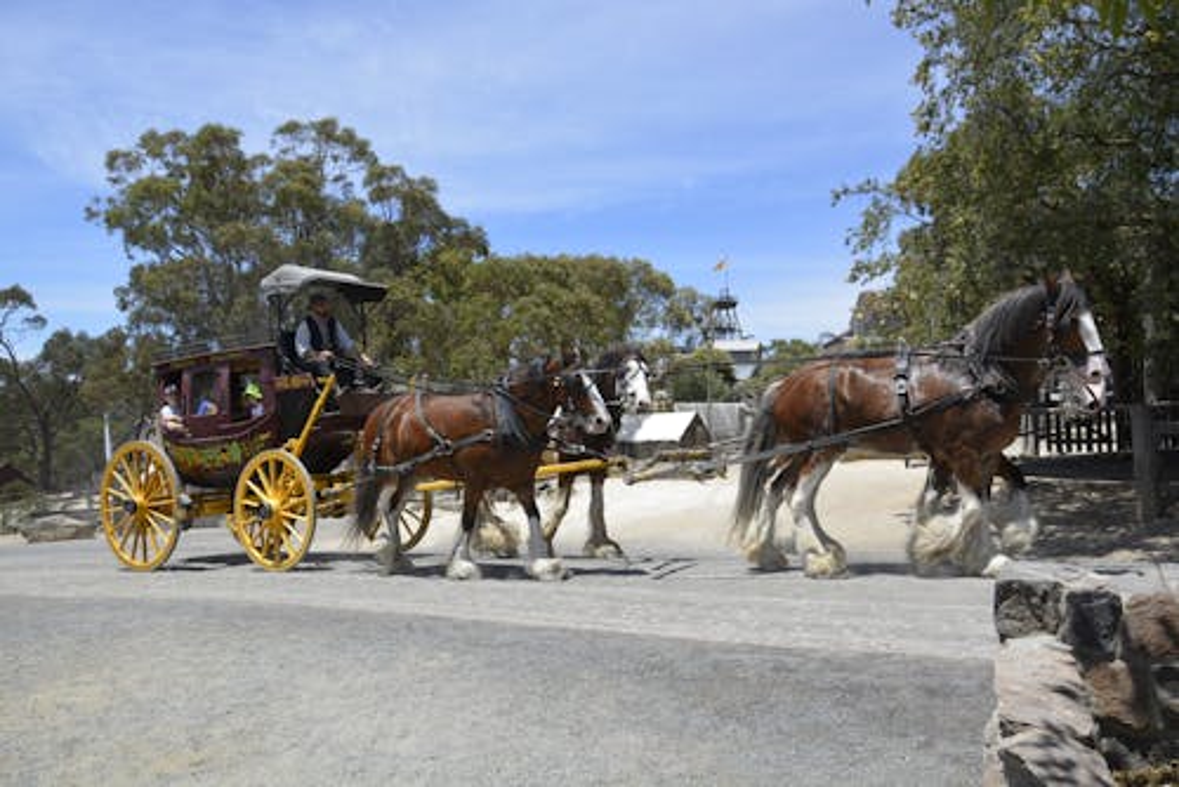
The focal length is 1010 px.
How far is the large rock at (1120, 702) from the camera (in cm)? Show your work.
Edges: (1120, 659), (1120, 734)
Actual size ~ 28.3 cm
Apparent size = 734 - 659 = 75 px
Depth = focal length * actual size / apparent size = 1010 * 28.3 / 75 = 381.1 cm
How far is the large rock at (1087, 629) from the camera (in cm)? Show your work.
Edges: (1091, 588), (1092, 662)
Actual size ~ 28.4 cm
Apparent size = sqrt((1092 - 1091)**2 + (662 - 588)**2) = 74 px
Depth = focal length * actual size / apparent size = 1010 * 28.4 / 74 = 387.6 cm
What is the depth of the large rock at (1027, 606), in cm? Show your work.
Edges: (992, 610), (1061, 610)
Actual size ~ 27.6 cm
Apparent size = 1061 - 992 = 69 px
Depth = focal length * actual size / apparent size = 1010 * 27.6 / 69 = 404.0 cm
